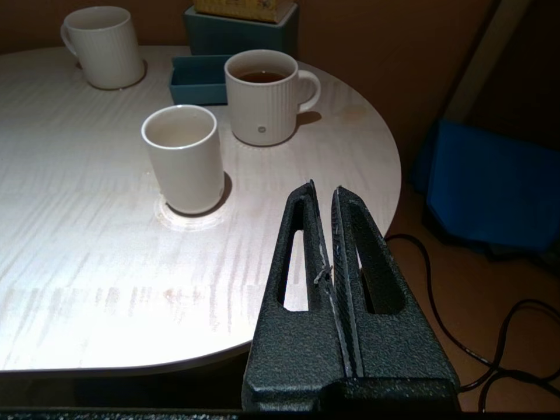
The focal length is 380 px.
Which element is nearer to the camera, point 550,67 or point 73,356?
point 73,356

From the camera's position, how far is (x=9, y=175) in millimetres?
463

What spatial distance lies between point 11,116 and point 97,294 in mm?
338

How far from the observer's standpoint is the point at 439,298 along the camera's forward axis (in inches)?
24.79

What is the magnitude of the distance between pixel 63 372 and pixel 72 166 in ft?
0.818

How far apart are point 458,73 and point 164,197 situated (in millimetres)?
544

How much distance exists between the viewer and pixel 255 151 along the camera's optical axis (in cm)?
48.8

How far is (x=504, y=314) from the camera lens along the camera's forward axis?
23.35 inches

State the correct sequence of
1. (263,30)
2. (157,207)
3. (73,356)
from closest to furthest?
(73,356) < (157,207) < (263,30)

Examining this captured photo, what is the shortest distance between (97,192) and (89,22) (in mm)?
307

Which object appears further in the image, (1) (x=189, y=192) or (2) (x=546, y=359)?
(2) (x=546, y=359)

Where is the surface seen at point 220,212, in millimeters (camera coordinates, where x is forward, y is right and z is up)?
(428, -68, -3)

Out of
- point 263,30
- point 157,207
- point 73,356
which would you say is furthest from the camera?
point 263,30

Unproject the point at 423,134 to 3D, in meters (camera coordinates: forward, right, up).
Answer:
(0.773, 0.297, 0.157)

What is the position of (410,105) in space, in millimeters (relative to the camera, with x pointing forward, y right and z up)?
(721, 251, 202)

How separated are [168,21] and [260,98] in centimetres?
32.2

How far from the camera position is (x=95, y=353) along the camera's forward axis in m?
0.332

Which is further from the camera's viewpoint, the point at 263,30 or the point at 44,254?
the point at 263,30

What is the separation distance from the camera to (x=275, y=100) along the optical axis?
44.9cm

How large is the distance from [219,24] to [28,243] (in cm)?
39.3

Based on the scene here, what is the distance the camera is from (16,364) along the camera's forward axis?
329 mm

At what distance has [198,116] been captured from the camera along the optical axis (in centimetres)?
38.0

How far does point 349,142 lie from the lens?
494 millimetres
